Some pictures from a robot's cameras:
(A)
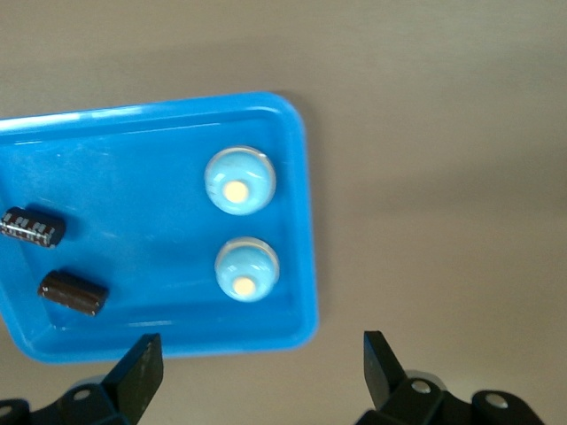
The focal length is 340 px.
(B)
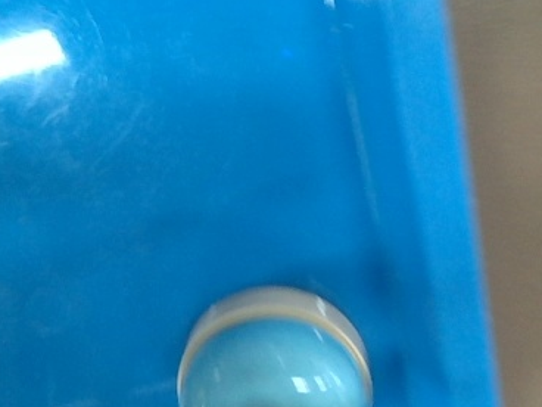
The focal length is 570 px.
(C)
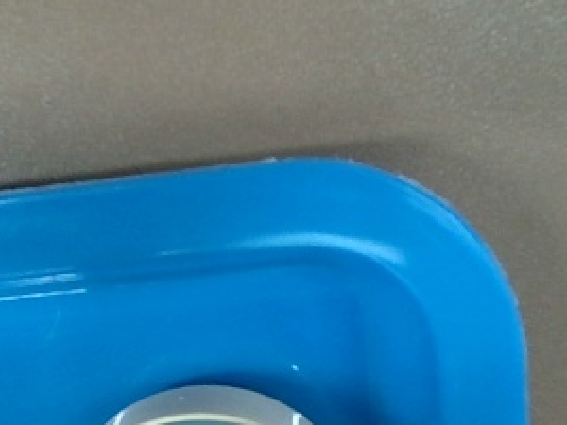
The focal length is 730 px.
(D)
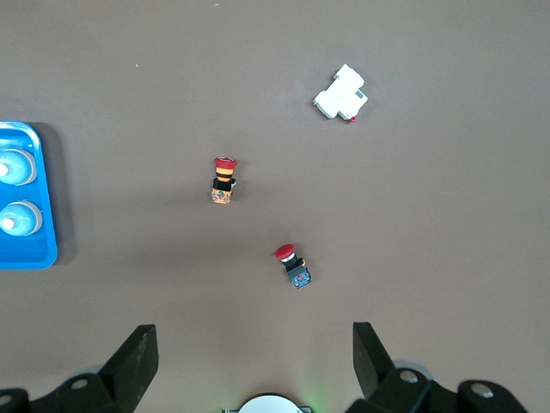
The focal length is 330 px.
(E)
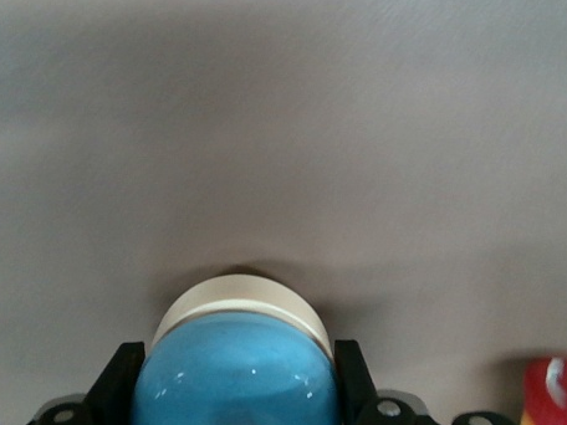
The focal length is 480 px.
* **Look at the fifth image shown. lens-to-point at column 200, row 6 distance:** 12.5 centimetres
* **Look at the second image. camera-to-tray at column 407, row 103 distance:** 14.1 centimetres
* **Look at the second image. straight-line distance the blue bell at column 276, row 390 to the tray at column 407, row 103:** 8.6 centimetres
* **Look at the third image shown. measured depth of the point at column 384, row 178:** 11.8 centimetres
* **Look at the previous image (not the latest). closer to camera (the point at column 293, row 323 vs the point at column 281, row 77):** the point at column 281, row 77
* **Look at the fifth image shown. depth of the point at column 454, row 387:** 17.6 centimetres
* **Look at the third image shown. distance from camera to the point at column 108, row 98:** 14.8 centimetres
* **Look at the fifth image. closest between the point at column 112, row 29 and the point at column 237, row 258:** the point at column 112, row 29
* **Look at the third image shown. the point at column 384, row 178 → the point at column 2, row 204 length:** 6.2 centimetres
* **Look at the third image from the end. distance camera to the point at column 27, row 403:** 15.6 centimetres
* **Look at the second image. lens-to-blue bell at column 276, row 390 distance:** 16.0 centimetres
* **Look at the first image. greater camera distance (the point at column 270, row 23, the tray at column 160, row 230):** the tray at column 160, row 230
